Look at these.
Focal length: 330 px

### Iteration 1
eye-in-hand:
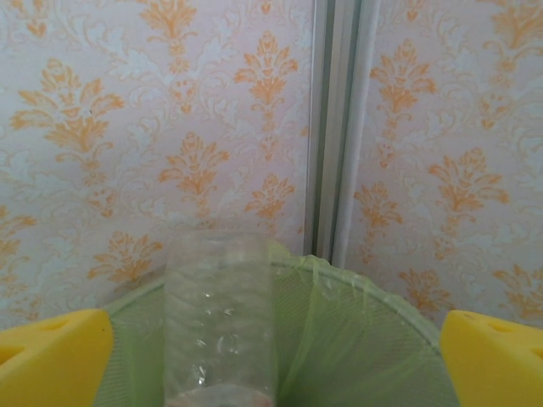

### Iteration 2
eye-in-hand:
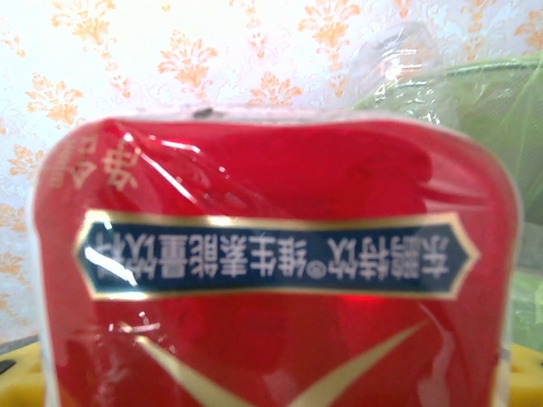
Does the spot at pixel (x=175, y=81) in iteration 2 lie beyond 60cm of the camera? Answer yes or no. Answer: no
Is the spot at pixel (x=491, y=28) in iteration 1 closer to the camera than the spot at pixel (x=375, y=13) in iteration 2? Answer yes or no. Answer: yes
